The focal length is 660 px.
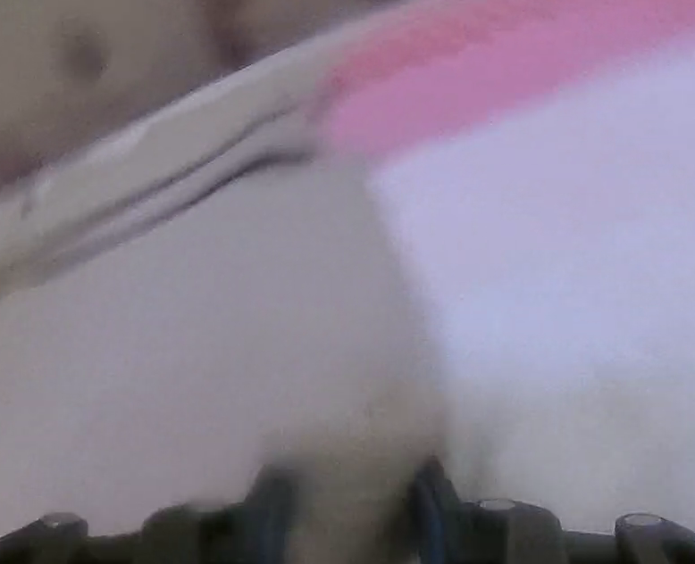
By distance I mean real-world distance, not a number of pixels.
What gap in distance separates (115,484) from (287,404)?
67 mm

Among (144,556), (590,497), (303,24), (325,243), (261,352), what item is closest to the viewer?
(144,556)

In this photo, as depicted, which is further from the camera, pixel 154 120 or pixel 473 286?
pixel 154 120

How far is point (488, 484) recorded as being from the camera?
160 mm

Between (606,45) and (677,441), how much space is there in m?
0.292

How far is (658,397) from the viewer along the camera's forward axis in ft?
0.521

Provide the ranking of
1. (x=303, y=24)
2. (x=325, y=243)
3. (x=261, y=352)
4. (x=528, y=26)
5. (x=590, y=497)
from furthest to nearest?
(x=303, y=24) → (x=528, y=26) → (x=325, y=243) → (x=261, y=352) → (x=590, y=497)

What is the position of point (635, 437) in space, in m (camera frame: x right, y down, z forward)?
(0.072, 0.038, 0.152)

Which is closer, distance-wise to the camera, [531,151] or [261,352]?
[261,352]

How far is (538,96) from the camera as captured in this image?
0.333m

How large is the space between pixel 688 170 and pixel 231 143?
0.892 ft

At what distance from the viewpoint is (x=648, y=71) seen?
31.2 centimetres

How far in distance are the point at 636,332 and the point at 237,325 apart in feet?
0.489

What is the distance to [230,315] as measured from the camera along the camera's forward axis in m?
0.267

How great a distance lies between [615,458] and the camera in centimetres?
15.1

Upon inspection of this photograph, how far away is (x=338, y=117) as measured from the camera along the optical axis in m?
0.420

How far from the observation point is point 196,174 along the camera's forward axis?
400 millimetres

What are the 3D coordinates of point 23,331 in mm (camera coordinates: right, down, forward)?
(-181, 26, 341)

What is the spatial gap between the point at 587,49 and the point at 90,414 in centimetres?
33.3

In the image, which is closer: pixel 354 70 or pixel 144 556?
pixel 144 556

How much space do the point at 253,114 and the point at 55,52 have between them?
336 millimetres

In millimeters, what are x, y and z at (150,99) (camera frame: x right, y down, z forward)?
(-206, -193, 662)

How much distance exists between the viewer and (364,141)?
1.199 feet
